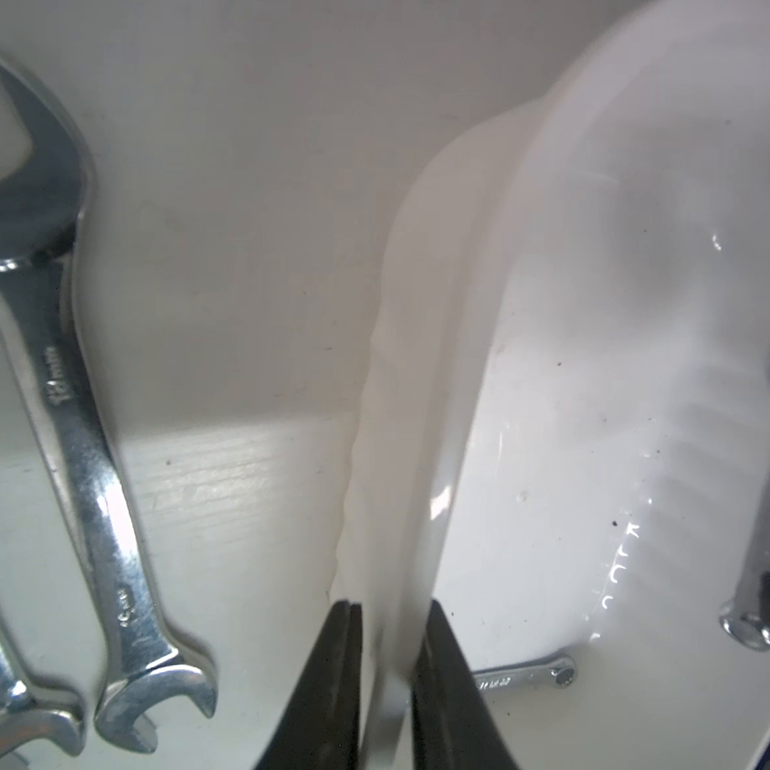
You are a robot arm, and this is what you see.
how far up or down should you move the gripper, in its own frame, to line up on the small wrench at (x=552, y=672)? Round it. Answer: The gripper should go 12 cm down.
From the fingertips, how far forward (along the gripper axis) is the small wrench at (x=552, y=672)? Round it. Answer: About 6 cm.
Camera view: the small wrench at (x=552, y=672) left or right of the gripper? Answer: Right for the small wrench at (x=552, y=672).
